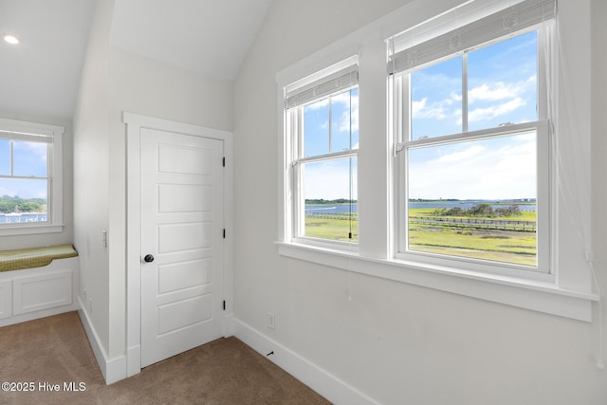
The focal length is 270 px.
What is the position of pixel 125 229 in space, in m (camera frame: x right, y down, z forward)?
(-1.42, 0.21, 2.19)

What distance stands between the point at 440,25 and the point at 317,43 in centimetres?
88

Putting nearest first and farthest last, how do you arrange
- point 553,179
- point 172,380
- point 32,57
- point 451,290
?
1. point 553,179
2. point 451,290
3. point 172,380
4. point 32,57

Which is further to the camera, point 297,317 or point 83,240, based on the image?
point 83,240

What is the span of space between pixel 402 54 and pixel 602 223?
3.91 ft

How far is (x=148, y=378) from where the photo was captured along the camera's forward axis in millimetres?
2139

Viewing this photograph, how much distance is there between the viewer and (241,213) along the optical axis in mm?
2754

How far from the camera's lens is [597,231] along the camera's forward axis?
101cm

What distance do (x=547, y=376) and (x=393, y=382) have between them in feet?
2.48

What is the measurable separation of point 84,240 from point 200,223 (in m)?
1.52

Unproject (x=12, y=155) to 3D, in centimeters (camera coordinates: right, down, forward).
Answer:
(-393, -64, 370)

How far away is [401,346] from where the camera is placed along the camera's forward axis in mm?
1547

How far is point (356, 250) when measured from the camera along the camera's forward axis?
187 cm

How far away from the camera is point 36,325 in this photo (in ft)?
10.1

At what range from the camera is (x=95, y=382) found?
6.84 ft

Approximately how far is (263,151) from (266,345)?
5.66 feet

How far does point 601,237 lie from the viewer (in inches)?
39.4

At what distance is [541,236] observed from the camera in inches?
46.3

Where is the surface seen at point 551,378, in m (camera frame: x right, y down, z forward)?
(0.99, 0.70, 1.09)

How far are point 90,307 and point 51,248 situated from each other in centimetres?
173

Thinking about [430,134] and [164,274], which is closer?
[430,134]

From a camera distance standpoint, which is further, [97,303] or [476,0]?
[97,303]

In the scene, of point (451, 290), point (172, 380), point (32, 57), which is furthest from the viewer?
point (32, 57)
